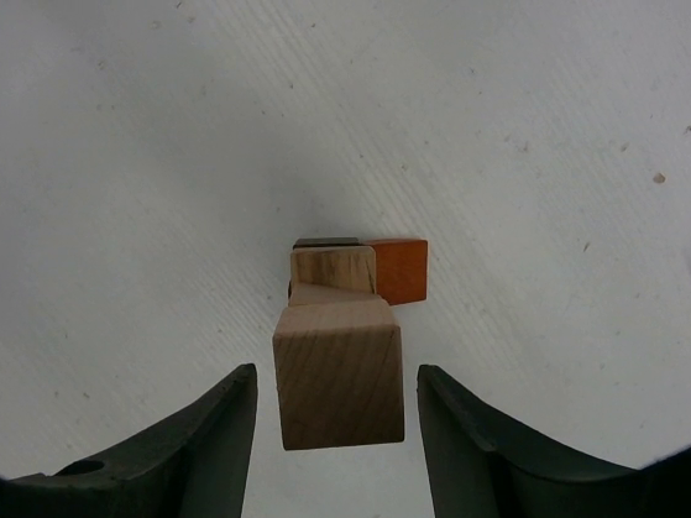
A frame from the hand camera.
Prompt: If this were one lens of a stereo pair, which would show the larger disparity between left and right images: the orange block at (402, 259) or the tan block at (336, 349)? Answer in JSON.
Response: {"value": "the tan block"}

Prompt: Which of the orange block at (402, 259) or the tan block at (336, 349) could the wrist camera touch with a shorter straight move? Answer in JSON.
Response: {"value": "the tan block"}

